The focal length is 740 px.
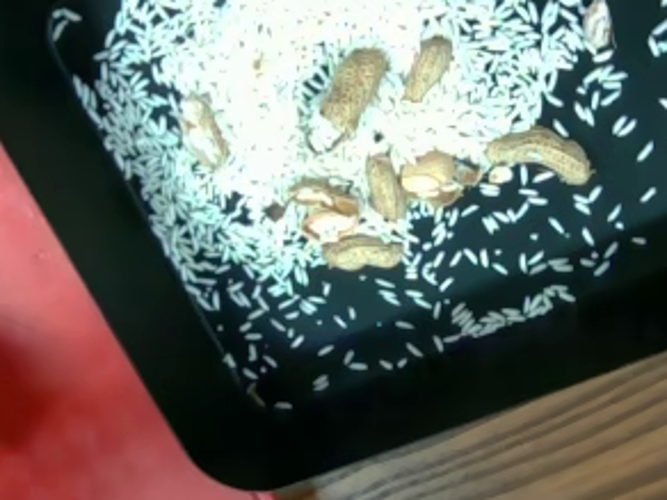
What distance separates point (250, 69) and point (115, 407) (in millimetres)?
142

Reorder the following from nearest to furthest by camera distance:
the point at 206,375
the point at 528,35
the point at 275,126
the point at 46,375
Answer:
the point at 528,35
the point at 275,126
the point at 206,375
the point at 46,375

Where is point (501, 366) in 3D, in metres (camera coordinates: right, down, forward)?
(0.058, 0.040, 0.252)

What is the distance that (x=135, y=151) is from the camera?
261mm

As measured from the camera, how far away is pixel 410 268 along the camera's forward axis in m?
0.26

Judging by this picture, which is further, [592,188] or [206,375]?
[206,375]

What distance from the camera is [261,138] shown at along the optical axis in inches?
9.89

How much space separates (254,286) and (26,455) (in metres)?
0.12

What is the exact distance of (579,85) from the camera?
0.23 m

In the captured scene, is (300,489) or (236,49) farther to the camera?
(300,489)

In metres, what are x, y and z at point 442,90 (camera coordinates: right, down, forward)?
(0.035, -0.051, 0.237)

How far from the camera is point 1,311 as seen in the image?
29.0cm

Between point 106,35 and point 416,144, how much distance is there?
4.26 inches

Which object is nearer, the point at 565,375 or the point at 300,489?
the point at 565,375

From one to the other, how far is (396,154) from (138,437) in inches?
6.02

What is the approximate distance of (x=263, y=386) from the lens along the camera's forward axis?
282 mm

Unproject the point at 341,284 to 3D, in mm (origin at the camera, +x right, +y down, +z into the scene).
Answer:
(3, 12, 264)

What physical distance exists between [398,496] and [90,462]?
0.12m

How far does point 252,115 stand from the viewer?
9.83 inches

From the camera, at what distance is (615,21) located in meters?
0.23

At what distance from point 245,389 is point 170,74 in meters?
0.12

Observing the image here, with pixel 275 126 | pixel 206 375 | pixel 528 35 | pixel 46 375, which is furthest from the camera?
pixel 46 375

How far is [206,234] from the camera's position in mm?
266
